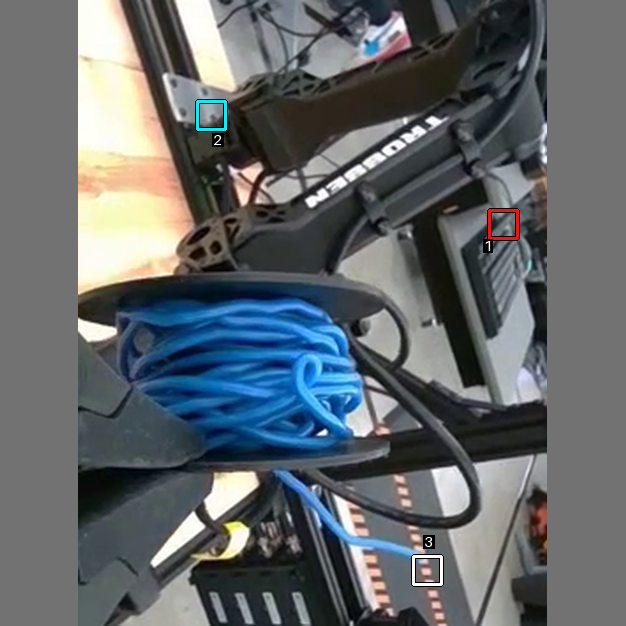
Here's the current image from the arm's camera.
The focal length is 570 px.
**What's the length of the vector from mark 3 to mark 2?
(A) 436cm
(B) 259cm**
B

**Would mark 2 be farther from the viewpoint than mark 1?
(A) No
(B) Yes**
A

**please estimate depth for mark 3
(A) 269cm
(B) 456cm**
A

